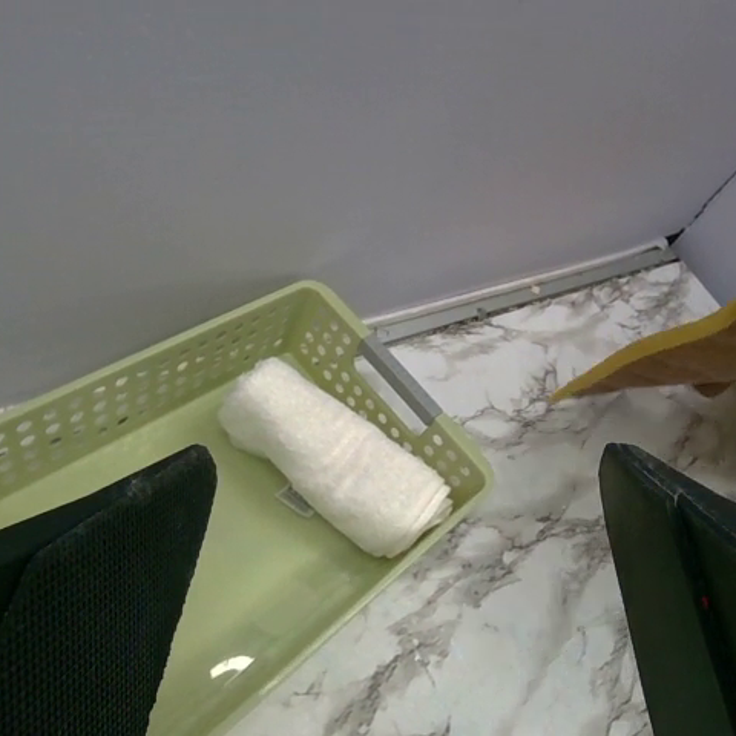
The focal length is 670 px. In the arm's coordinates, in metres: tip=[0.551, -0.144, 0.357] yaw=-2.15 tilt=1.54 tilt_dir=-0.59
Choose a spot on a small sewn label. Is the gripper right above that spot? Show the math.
Small sewn label: at (290, 497)
Spot straight below the gripper: (214, 728)
Gap right in the image ≈ 0.025 m
Gap up in the image ≈ 0.152 m
Image right, in the arm's axes = (cos(yaw), sin(yaw)) = (cos(-2.15), sin(-2.15)) = (-0.547, -0.837)
Image up, in the arm's axes = (-sin(yaw), cos(yaw)) = (0.837, -0.547)
Move = gap right * image right + gap up * image up = 0.025 * (-0.547, -0.837) + 0.152 * (0.837, -0.547) = (0.114, -0.104) m
New position = tip + move = (0.551, -0.144) + (0.114, -0.104) = (0.665, -0.248) m
Length of the move = sqrt(0.114^2 + (-0.104)^2) = 0.154 m
Lined up (within 0.02 m)? 0.154 >= 0.02, so no
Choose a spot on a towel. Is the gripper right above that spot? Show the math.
Towel: at (367, 483)
Spot straight below the gripper: (214, 728)
Gap right in the image ≈ 0.065 m
Gap up in the image ≈ 0.140 m
Image right, in the arm's axes = (cos(yaw), sin(yaw)) = (cos(-2.15), sin(-2.15)) = (-0.547, -0.837)
Image up, in the arm's axes = (-sin(yaw), cos(yaw)) = (0.837, -0.547)
Move = gap right * image right + gap up * image up = 0.065 * (-0.547, -0.837) + 0.140 * (0.837, -0.547) = (0.082, -0.131) m
New position = tip + move = (0.551, -0.144) + (0.082, -0.131) = (0.633, -0.275) m
Length of the move = sqrt(0.082^2 + (-0.131)^2) = 0.155 m
Lined up (within 0.02 m)? 0.155 >= 0.02, so no
